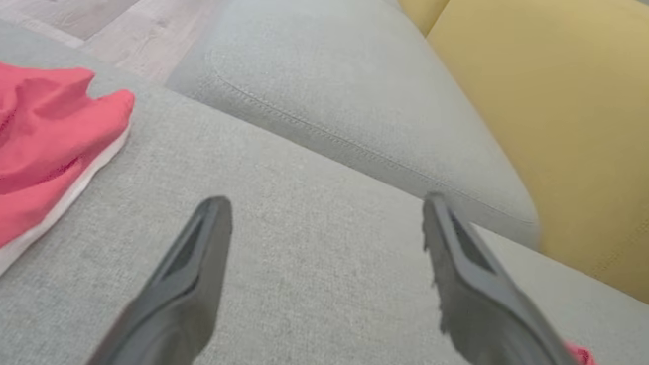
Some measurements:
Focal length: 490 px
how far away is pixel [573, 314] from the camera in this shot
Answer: approx. 40.9 centimetres
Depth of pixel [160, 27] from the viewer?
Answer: approx. 142.2 centimetres
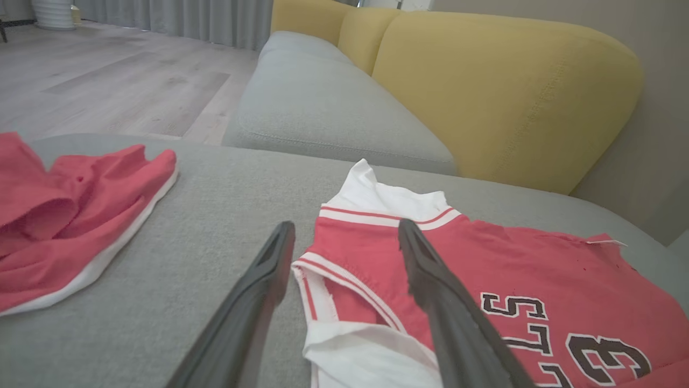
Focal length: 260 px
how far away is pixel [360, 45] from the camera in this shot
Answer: approx. 168.2 centimetres
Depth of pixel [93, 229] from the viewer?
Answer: approx. 18.1 centimetres
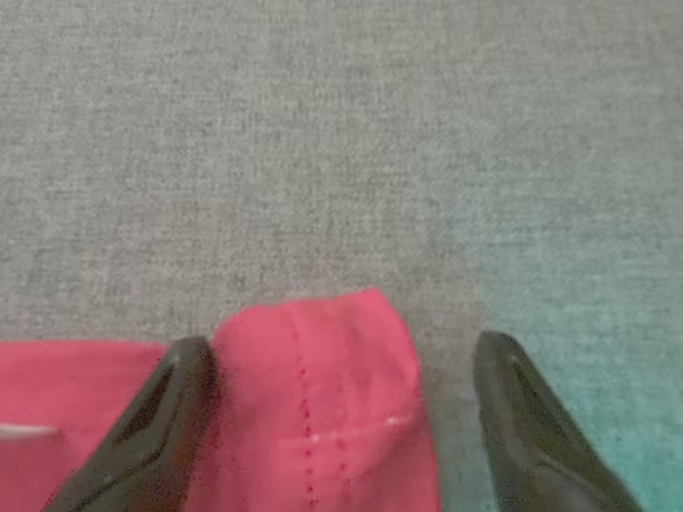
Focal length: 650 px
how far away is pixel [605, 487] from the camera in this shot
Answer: approx. 7.6 centimetres
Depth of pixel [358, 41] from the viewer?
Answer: approx. 13.9 centimetres
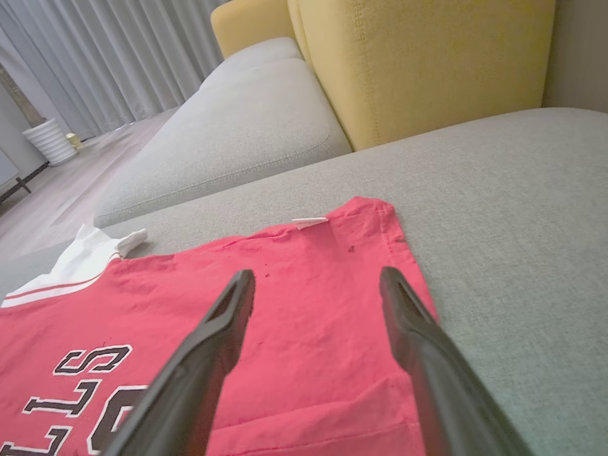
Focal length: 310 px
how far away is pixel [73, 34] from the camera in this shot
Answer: approx. 319.4 centimetres
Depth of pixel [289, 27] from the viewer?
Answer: approx. 244.4 centimetres
